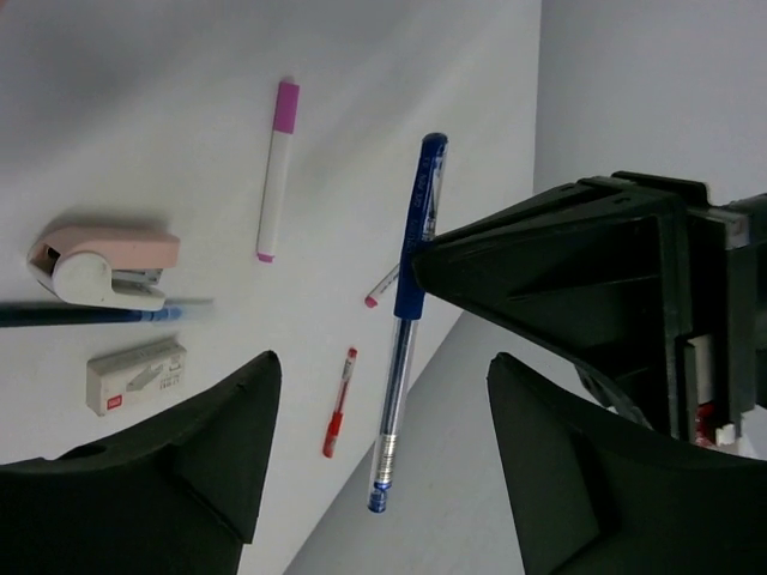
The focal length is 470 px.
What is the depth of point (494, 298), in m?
0.17
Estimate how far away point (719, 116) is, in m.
0.61
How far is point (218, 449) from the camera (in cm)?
9.2
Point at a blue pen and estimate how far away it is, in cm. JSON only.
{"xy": [422, 212], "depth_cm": 16.1}
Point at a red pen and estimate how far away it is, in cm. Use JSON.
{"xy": [333, 428], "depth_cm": 54.7}
